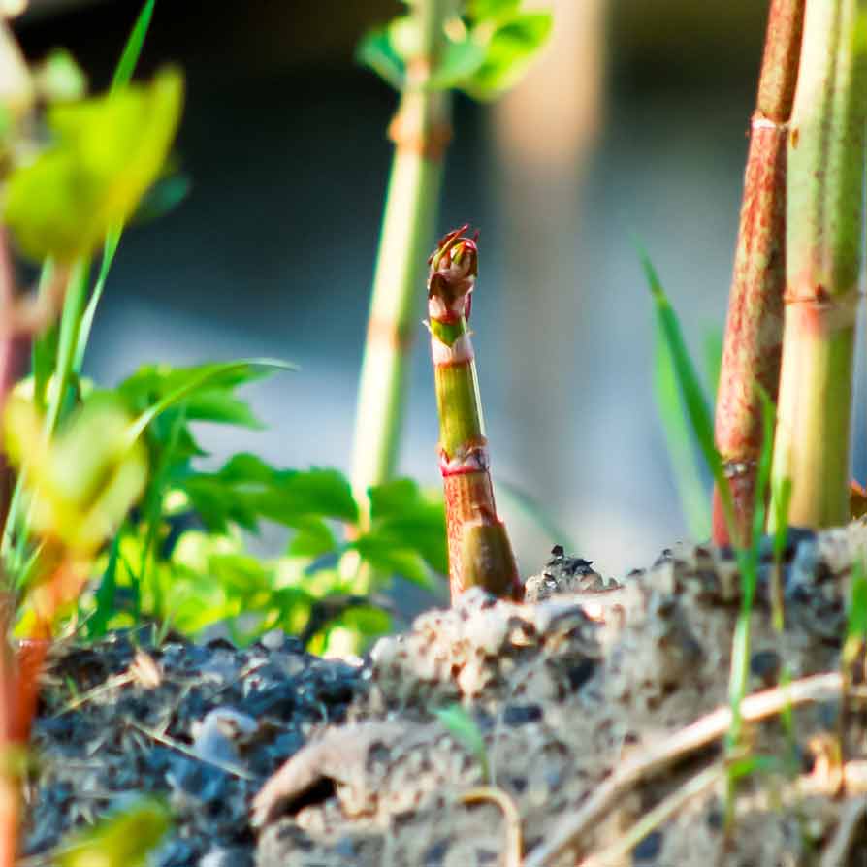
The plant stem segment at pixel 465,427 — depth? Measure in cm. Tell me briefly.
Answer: 66.3 centimeters from the camera.
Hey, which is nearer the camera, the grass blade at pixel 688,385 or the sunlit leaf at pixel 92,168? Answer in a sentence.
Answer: That would be the sunlit leaf.
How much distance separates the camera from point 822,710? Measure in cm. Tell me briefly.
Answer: Roughly 55.5 centimeters.
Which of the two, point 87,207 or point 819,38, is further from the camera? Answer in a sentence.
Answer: I'd go with point 819,38.
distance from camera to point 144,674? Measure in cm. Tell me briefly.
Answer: 68.9 centimeters, roughly.
